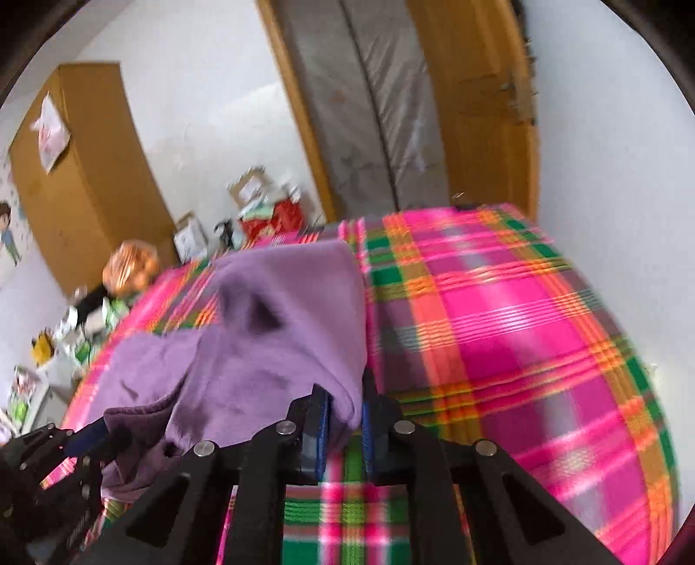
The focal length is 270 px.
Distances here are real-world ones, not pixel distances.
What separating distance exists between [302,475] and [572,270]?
33.1cm

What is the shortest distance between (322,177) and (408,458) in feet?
4.877

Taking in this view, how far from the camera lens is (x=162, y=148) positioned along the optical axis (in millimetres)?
1114

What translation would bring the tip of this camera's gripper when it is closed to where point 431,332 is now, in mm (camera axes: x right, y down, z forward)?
(73, -13, 92)

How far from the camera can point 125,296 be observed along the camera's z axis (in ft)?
2.696

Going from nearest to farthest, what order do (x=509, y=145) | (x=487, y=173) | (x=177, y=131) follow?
(x=509, y=145) < (x=487, y=173) < (x=177, y=131)

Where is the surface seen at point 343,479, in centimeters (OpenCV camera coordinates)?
(-0.1, 11.1, 14.5)

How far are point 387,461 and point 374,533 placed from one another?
10.0 centimetres

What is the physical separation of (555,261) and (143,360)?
515mm

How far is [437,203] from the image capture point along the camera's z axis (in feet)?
5.541

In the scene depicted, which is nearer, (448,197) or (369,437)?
(369,437)

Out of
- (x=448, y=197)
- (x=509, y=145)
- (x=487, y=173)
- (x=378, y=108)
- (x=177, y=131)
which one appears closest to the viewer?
(x=509, y=145)

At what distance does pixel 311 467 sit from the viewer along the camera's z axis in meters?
0.065

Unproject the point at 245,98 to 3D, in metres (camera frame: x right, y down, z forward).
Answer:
(-0.526, -1.091, 1.016)

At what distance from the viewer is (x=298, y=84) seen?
1.011 meters

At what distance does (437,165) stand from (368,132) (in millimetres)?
506

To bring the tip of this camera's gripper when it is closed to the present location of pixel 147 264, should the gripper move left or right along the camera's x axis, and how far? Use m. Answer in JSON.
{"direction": "left", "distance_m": 0.815}

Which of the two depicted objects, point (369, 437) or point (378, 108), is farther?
point (378, 108)

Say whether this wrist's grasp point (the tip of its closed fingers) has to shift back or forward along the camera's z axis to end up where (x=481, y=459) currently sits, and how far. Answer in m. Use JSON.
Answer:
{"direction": "back", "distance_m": 0.070}

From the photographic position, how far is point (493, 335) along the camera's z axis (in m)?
0.199

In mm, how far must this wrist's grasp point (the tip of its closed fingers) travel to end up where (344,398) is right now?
29

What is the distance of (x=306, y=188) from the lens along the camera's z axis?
1.373m

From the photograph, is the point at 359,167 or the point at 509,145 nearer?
the point at 509,145

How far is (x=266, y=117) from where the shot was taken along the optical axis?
1105 millimetres

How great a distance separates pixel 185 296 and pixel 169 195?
4.608ft

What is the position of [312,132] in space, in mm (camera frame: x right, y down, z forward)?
(-172, -909, 1189)

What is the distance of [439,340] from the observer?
0.212m
